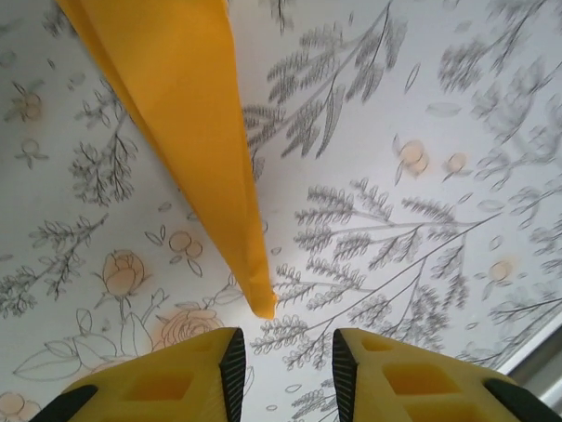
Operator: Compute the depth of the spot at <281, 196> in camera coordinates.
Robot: 146 mm, roughly.
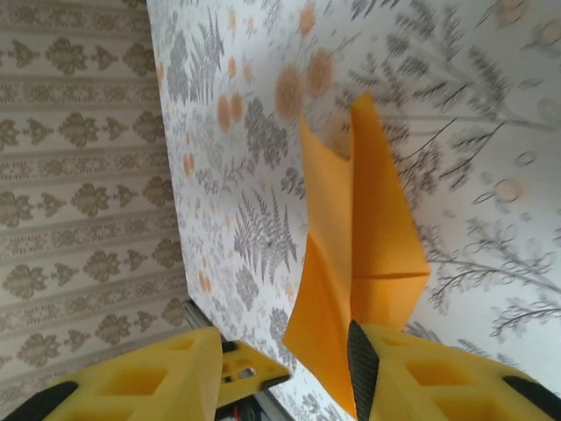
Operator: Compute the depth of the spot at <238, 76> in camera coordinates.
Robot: 336 mm, roughly.
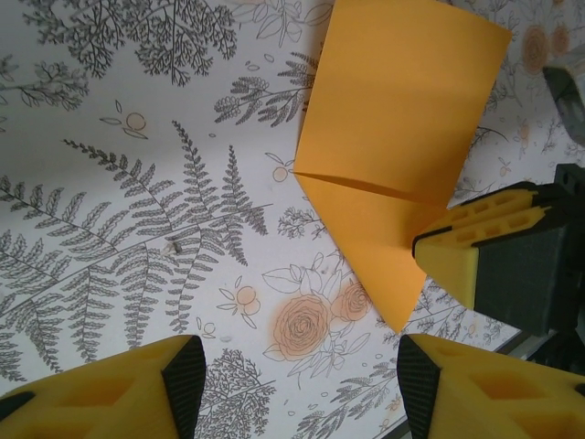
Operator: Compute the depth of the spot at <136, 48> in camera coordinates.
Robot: 148 mm, roughly.
